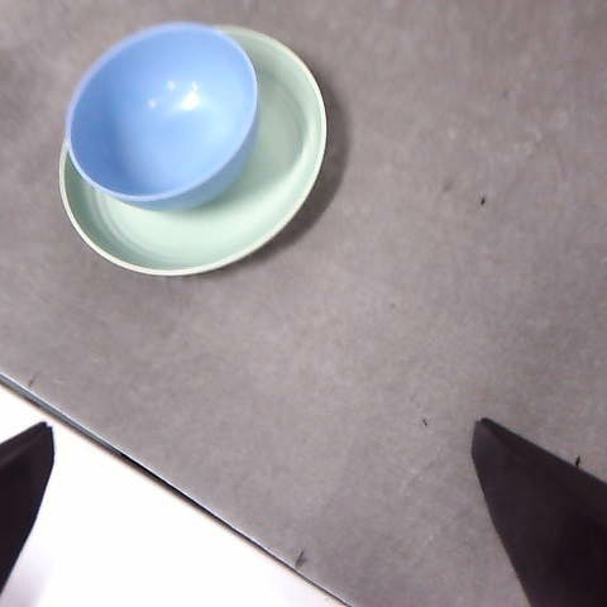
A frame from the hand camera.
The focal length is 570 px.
Quick one: fingertip distance to the blue bowl at <161, 114>?
a. 57 cm
b. 36 cm
-> b
Quick one: fingertip distance to the green plate at <192, 240>?
a. 7 cm
b. 15 cm
c. 4 cm
d. 30 cm
-> d
